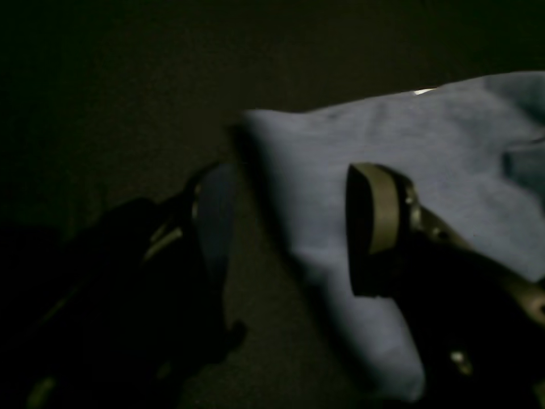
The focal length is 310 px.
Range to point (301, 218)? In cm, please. 21.1 cm
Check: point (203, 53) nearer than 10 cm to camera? No
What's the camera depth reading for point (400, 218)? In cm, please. 8.0 cm
